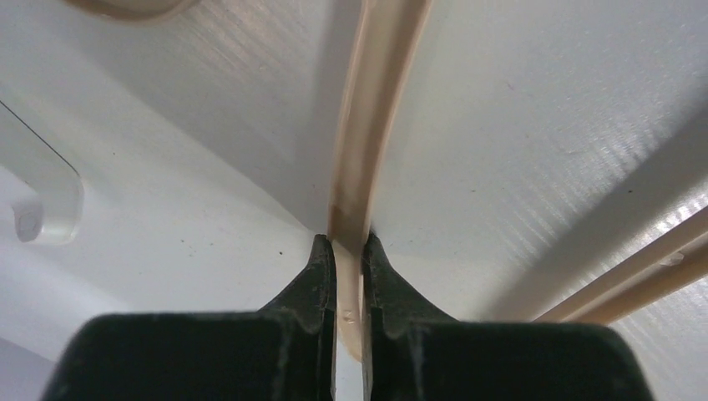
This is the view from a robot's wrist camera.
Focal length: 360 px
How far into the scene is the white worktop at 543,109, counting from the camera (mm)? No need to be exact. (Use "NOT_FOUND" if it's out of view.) 93 mm.
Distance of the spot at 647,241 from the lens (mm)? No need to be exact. 114 mm.
